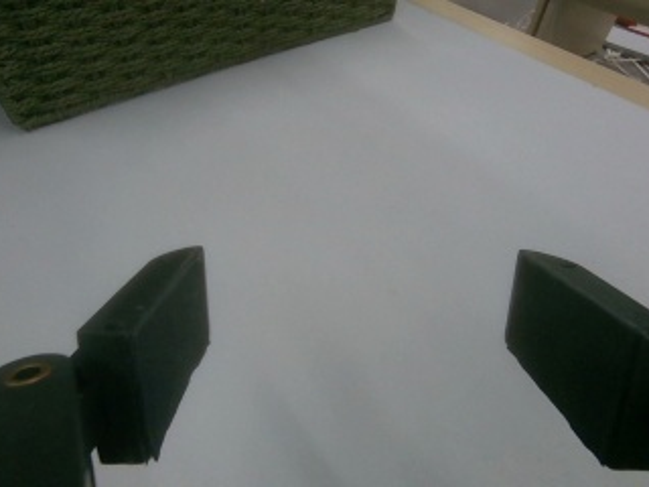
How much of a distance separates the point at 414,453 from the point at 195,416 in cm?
9.2

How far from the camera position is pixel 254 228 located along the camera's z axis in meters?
0.259

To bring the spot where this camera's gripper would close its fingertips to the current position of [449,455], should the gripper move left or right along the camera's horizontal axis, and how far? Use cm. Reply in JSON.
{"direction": "right", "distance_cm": 4.4}

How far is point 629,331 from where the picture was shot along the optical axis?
0.069 m

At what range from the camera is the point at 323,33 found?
42.8 centimetres

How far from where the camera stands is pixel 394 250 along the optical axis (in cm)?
25.2

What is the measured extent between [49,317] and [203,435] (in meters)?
0.101

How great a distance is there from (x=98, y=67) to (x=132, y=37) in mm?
34

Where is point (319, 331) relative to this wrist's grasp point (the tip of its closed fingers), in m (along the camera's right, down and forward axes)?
(-0.010, 0.036, 0.102)

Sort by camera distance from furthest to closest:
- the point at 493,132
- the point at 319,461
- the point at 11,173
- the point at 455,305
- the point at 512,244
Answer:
1. the point at 493,132
2. the point at 11,173
3. the point at 512,244
4. the point at 455,305
5. the point at 319,461

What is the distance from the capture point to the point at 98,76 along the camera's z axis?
321 mm

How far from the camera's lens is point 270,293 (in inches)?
9.00

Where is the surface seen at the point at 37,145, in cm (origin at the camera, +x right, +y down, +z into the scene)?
(-20.1, -6.9, 30.3)

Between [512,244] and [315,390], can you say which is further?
[512,244]

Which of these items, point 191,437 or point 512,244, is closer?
point 191,437

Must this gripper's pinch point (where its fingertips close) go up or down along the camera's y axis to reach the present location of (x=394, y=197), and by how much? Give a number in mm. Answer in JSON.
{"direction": "up", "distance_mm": 36}

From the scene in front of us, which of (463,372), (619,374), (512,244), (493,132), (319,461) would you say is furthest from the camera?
(493,132)

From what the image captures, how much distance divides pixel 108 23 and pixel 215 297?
22.2 cm

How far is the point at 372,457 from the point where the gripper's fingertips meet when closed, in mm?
103

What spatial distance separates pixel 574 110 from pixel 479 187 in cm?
14.6

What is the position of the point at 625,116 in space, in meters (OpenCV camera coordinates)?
(0.247, -0.104, 0.363)

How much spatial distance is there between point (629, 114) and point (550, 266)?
14.35 inches

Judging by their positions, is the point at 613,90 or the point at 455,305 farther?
the point at 613,90

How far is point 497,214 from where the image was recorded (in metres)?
0.276

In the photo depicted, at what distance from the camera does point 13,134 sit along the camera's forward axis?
1.014 ft

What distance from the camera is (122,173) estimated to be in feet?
0.941

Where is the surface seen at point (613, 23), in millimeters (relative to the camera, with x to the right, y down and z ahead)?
(1281, -977, 1960)
